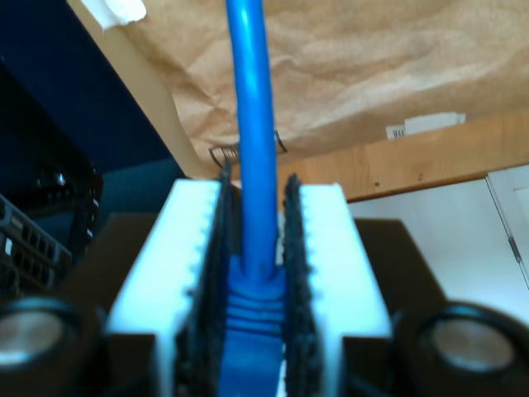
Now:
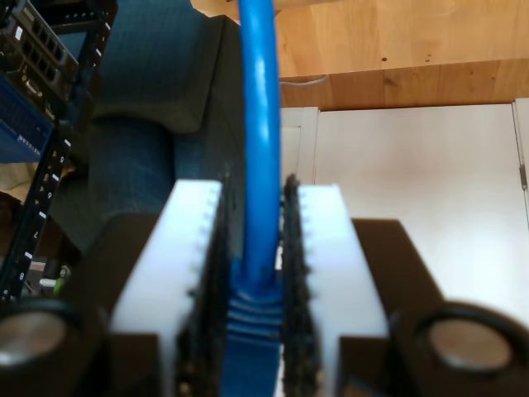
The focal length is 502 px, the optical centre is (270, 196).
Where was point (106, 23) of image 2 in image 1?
[94, 200]
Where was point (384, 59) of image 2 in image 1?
[377, 183]
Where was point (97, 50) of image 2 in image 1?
[87, 230]
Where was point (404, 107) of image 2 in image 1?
[383, 196]
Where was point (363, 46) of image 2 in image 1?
[354, 176]
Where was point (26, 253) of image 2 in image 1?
out of view
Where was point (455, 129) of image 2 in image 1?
[437, 211]
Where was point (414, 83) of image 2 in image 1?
hidden
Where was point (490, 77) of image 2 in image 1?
hidden
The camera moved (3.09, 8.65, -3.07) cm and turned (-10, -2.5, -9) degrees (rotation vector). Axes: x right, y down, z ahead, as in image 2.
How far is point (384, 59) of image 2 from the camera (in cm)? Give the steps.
In image 1: (377, 183)
Lens distortion: small
Without the rotation = (377, 183) rotated by (10, 2.5, 9) degrees = (410, 113)
Parallax in y = 113 − 59 = 54 px
Pixels from centre = 113 − 196 = -83 px
Depth = (focal length × move down − pixels from centre × move ahead) / parallax = (502 × 8.65 − (-83) × (-3.07)) / 54 = (4342.3 − 254.81) / 54 = 4087.49 / 54 = 75.7 cm
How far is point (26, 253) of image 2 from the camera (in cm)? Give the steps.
In image 1: out of view, so can't triangulate
Depth by eye ≈ 50.0 cm
